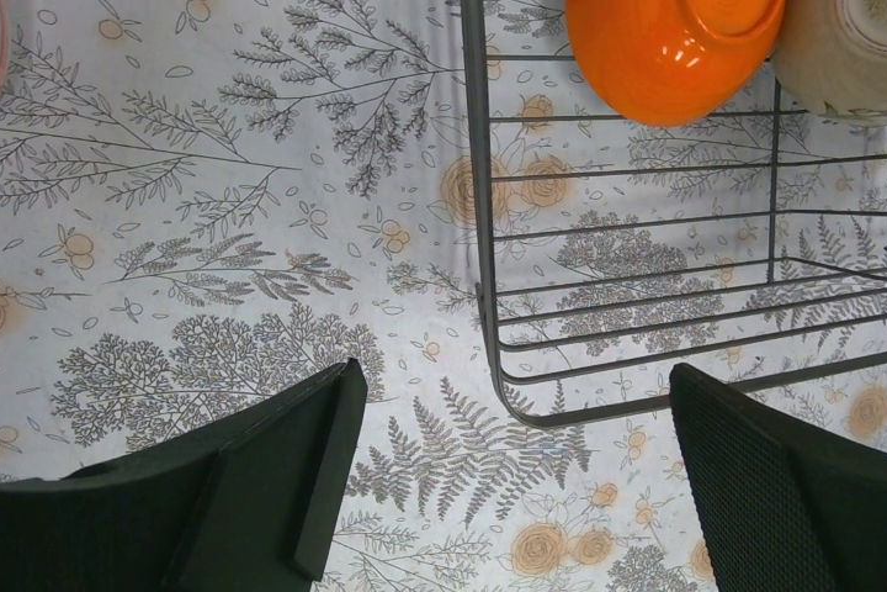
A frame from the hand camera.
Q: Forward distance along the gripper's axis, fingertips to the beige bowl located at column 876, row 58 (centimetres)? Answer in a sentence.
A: The forward offset of the beige bowl located at column 876, row 58 from the gripper's fingertips along the tool axis is 15.9 centimetres.
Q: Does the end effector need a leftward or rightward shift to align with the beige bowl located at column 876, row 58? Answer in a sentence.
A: Aligning the TCP with the beige bowl located at column 876, row 58 requires a shift to the right.
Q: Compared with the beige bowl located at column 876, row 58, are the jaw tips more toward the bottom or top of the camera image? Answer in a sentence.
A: The jaw tips are nearer the bottom of the camera image than the beige bowl located at column 876, row 58.
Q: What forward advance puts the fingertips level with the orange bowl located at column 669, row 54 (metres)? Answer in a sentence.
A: The forward distance from the fingertips along the tool axis to the orange bowl located at column 669, row 54 is 0.164 metres.
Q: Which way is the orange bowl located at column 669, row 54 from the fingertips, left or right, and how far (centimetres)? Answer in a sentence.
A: For the fingers to line up with the orange bowl located at column 669, row 54, the hand should shift 7.1 centimetres to the right.
